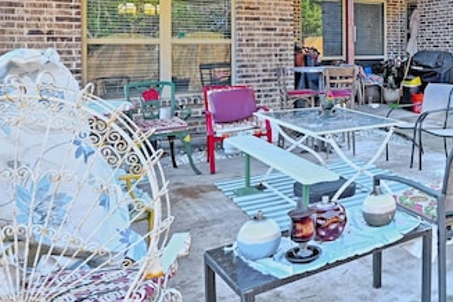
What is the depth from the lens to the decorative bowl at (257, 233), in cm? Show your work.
Opposite edges: (258, 211), (257, 260)
Actual span across the line of sight ≈ 20.1 cm
Apparent span = √((258 - 257)² + (260 - 211)²) = 49 px
Focal length ≈ 480 px
Distance from the camera = focal length · actual span / apparent span = 480 · 20.1 / 49 = 196.9 cm
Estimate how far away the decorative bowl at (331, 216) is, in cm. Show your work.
Opposite edges: (327, 195), (327, 242)
Actual span across the line of sight ≈ 21.0 cm
Apparent span = 242 - 195 = 47 px
Distance from the camera = focal length · actual span / apparent span = 480 · 21.0 / 47 = 214.5 cm
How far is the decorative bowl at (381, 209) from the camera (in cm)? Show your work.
Opposite edges: (379, 185), (379, 227)
Actual span across the line of sight ≈ 20.3 cm
Apparent span = 227 - 185 = 42 px
Distance from the camera = focal length · actual span / apparent span = 480 · 20.3 / 42 = 232.0 cm
